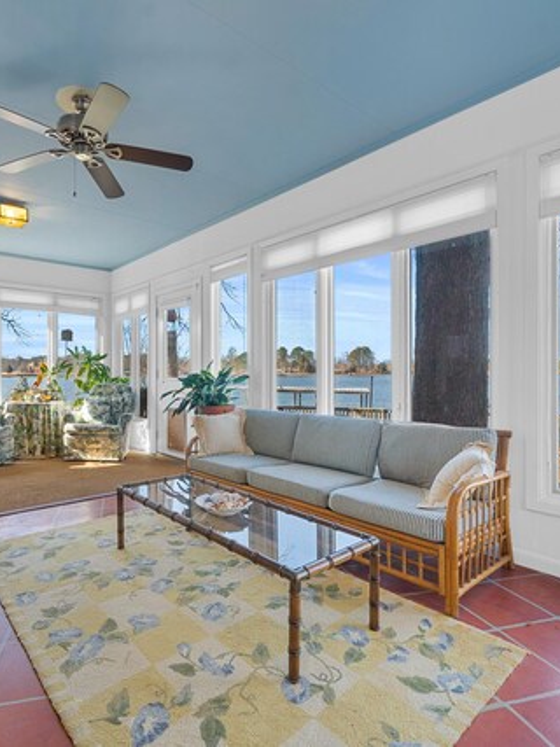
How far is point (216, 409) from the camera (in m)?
4.260
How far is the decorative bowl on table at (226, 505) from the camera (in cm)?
254.7
